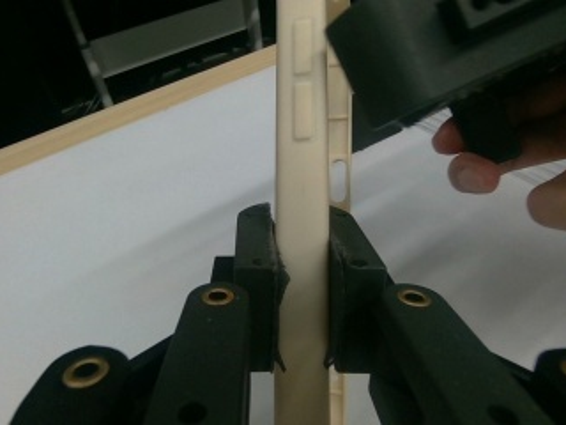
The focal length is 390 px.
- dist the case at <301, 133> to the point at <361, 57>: 2.0 cm.
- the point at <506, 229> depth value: 24.2 cm.
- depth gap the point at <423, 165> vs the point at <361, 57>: 21.8 cm.
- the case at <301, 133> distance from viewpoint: 8.5 cm.
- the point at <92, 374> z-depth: 5.8 cm.
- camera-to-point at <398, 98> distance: 7.0 cm.
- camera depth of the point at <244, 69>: 47.3 cm.
